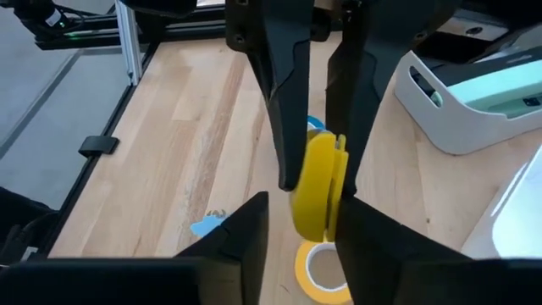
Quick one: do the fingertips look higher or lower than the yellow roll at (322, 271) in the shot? higher
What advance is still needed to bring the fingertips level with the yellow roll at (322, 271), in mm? 110 mm
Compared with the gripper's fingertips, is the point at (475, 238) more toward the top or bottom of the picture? bottom
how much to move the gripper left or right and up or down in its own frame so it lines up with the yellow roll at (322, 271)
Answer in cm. 3.7 cm to the right; 14.2 cm down
